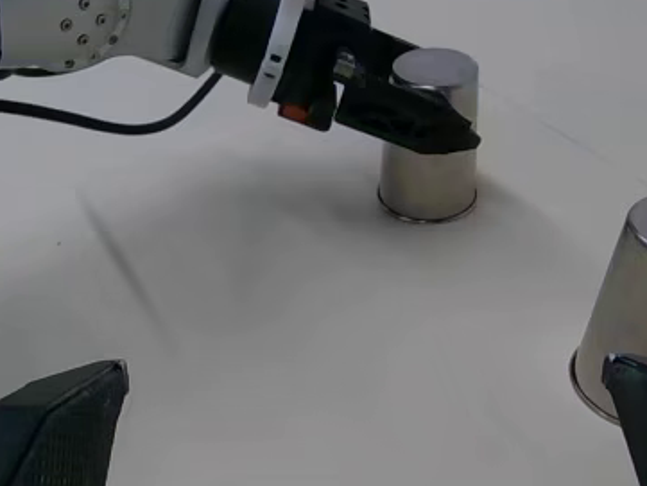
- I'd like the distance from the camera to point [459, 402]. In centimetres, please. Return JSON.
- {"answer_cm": 28.8}
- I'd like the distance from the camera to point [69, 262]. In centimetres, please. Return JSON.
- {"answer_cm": 37.9}
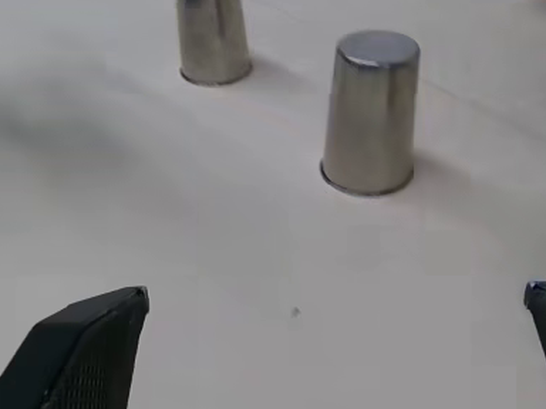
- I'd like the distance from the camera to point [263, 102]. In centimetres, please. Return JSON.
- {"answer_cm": 40.5}
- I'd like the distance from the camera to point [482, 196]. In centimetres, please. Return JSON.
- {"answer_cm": 31.6}
